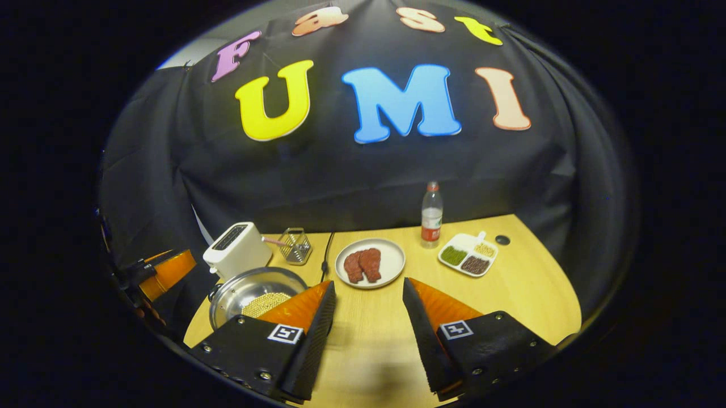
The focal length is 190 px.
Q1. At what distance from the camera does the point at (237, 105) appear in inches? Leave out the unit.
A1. 17.2

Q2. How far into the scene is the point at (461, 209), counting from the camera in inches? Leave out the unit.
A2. 24.6

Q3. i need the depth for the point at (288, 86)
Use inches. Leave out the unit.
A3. 16.6

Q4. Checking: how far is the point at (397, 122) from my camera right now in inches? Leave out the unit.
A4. 19.8

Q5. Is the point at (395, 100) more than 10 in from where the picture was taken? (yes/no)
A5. Yes.

